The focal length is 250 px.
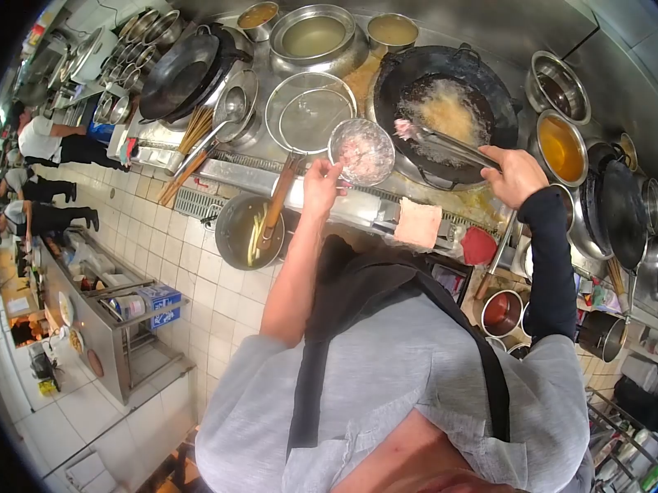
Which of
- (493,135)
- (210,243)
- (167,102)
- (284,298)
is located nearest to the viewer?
(284,298)

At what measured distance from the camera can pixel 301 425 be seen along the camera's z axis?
18.5cm

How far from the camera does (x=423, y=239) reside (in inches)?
27.29

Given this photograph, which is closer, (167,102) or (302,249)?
(302,249)

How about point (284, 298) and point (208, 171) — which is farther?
point (208, 171)

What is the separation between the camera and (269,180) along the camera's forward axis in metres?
0.793

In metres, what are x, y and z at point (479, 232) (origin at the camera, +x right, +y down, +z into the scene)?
(0.463, -0.043, 0.682)

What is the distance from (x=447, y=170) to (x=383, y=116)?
250 millimetres

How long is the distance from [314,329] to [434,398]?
0.173 m

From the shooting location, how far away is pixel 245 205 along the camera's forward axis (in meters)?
1.035

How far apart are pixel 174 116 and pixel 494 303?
1438mm

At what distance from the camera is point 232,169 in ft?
2.644

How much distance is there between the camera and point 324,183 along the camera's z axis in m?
0.490

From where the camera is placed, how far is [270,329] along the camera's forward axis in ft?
1.414

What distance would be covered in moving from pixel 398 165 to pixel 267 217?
43.8cm

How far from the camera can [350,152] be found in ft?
1.964

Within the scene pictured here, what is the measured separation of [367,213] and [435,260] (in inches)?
19.13

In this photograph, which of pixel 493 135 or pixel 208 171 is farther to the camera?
pixel 208 171

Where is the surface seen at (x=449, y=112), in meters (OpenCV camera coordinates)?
(0.357, -0.414, 0.629)

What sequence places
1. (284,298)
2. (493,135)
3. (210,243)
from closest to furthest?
(284,298), (493,135), (210,243)

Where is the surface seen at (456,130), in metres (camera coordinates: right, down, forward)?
(0.369, -0.348, 0.624)

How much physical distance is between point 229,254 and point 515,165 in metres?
1.051

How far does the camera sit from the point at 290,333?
423 millimetres
